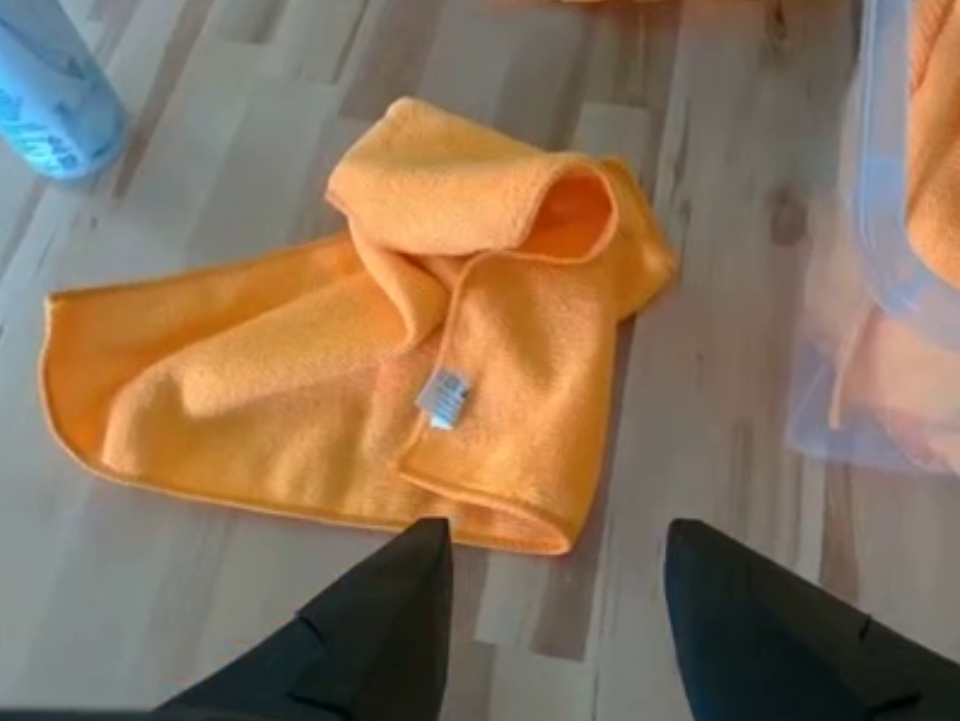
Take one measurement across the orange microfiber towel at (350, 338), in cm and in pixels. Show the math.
Real size ~ 19.8 cm
Edges: (318, 518), (393, 105)
Size in pixels = sqrt((393 - 318)**2 + (518 - 105)**2) = 420 px
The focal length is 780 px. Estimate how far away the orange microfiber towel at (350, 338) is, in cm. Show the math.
Depth = focal length * real size / size in pixels = 780 * 19.8 / 420 = 36.8 cm
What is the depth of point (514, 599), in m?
0.318
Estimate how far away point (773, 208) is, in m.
0.380
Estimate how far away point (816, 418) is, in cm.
34.0
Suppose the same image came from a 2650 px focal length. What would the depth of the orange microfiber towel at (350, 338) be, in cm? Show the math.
Depth = focal length * real size / size in pixels = 2650 * 19.8 / 420 = 124.9 cm
